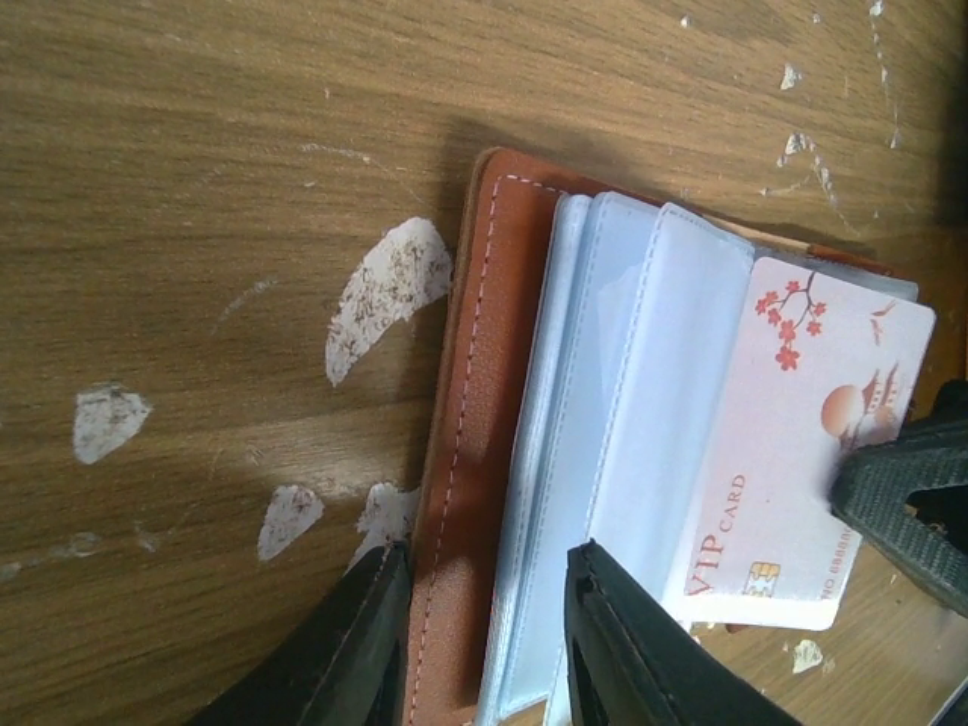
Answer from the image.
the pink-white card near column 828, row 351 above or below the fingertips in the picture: above
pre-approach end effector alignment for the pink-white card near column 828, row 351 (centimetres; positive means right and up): 8, 2
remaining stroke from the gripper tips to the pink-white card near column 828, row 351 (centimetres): 5
